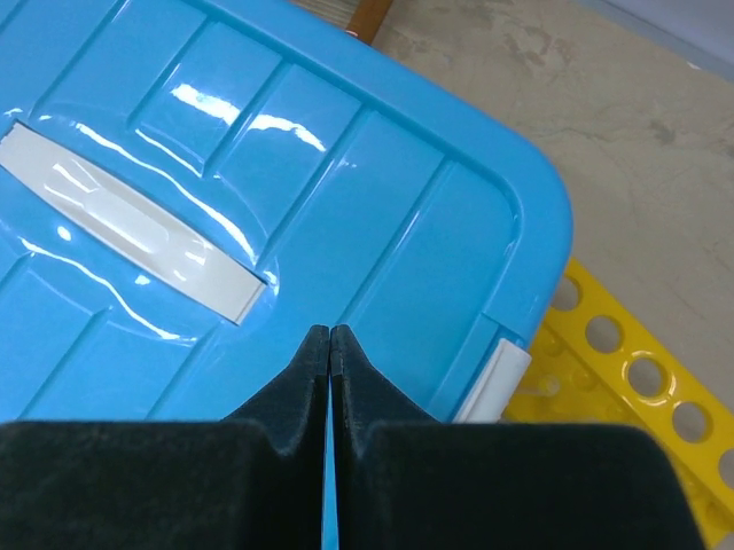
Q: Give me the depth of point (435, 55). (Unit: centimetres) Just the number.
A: 42
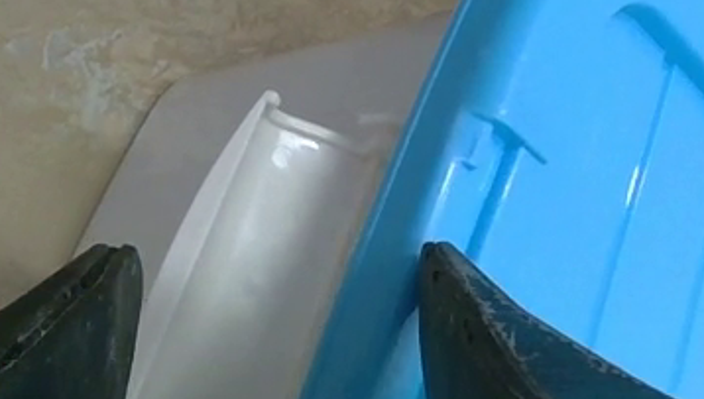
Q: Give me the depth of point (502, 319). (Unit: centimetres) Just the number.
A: 11
